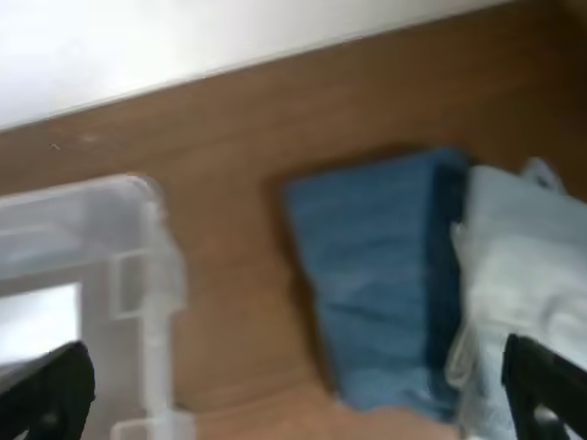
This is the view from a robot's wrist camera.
Q: How far off is the folded blue cloth @ (374, 281) from the pale grey cloth @ (554, 293)?
a: 146 millimeters
b: 290 millimeters
c: 577 millimeters
A: a
Q: Depth estimate for the folded blue cloth @ (374, 281), please.
a: 728 millimeters
b: 368 millimeters
c: 1438 millimeters
A: b
Q: From the viewpoint of this shot, is the pale grey cloth @ (554, 293) under 800 millimeters away?
a: No
b: Yes
A: b
Q: Quick sanity check: point (110, 117) more than 330 millimeters out from the camera?
a: No
b: Yes
A: b
Q: Length of the straight line joining point (448, 293) and point (270, 329)?
a: 173 millimeters
b: 93 millimeters
A: a
Q: Which one is more distant from the lens: point (204, 111) or point (9, 209)?
a: point (204, 111)
b: point (9, 209)
A: a
Q: Which is nearer in depth, point (525, 397) or point (270, 329)?
a: point (525, 397)
b: point (270, 329)
A: a
Q: How far off is point (192, 119) from whoever took this picture?
a: 516 millimeters
b: 296 millimeters
c: 900 millimeters
A: a
